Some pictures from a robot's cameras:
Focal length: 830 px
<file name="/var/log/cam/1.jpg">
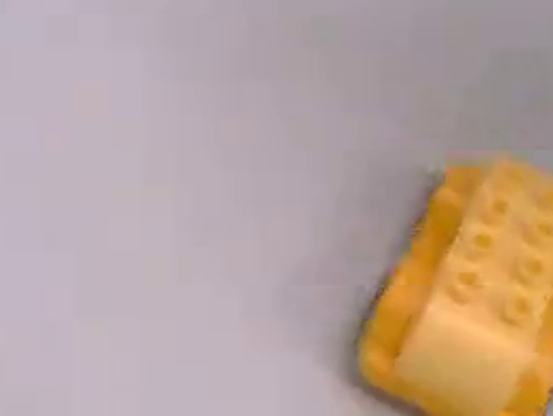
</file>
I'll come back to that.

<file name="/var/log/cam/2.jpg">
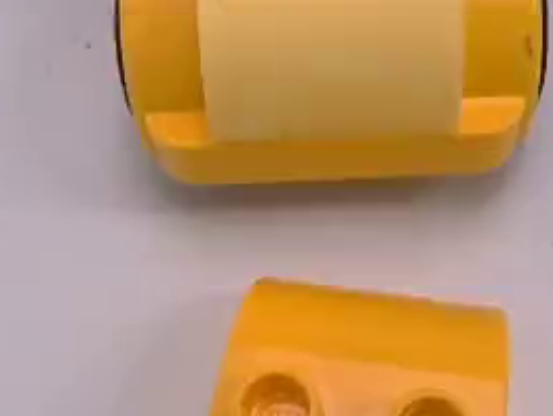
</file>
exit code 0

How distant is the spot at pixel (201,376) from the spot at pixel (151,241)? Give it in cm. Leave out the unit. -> 2.3
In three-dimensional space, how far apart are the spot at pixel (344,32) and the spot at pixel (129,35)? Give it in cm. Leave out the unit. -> 2.8
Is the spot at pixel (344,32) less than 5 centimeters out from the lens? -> No
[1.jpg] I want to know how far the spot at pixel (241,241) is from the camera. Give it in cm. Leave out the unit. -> 28.1
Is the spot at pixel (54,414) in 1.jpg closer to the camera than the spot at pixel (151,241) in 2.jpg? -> No
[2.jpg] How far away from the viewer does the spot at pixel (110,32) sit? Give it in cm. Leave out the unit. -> 14.7
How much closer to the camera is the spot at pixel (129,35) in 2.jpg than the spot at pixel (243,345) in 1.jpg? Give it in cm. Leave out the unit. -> 14.9
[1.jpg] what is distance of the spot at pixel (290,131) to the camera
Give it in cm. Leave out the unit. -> 31.7
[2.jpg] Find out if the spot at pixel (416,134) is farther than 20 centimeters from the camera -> No
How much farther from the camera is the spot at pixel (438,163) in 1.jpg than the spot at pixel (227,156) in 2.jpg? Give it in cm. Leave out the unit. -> 20.7
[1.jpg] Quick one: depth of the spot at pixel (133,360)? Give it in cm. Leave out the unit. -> 24.7
